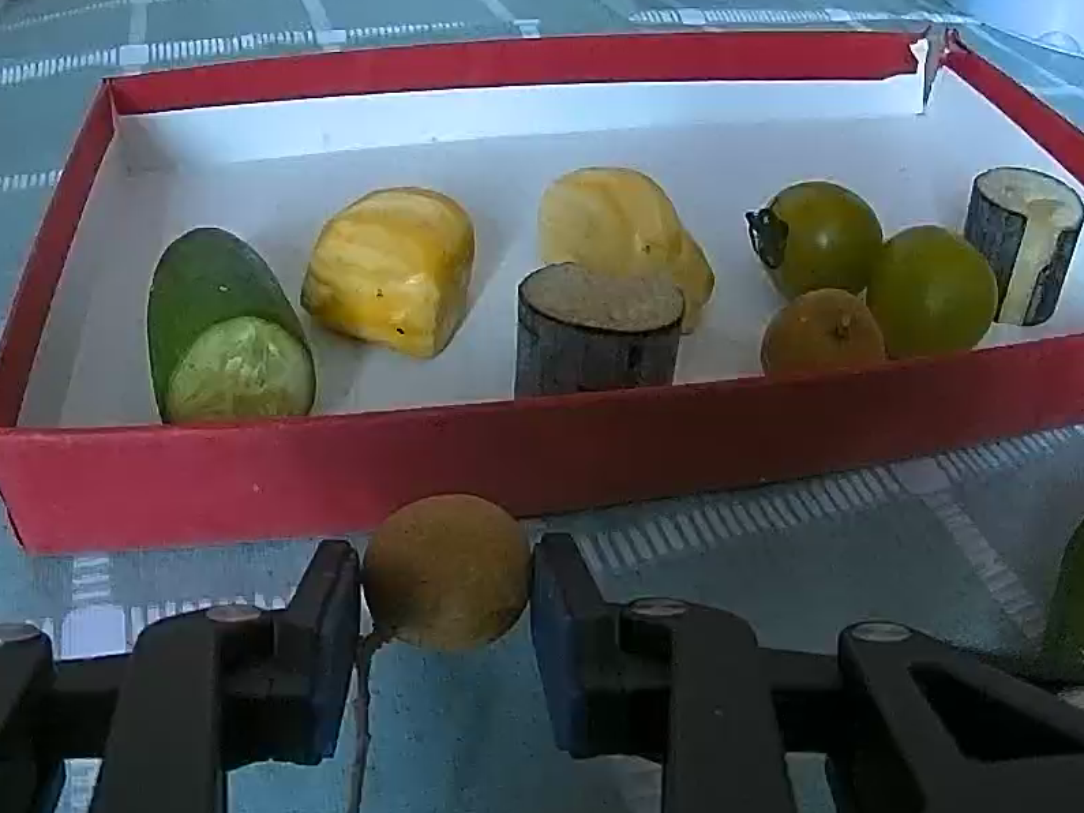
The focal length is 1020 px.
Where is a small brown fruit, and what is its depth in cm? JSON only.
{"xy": [446, 572], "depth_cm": 14.4}
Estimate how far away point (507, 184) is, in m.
0.326
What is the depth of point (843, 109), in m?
0.372
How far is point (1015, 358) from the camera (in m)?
0.202
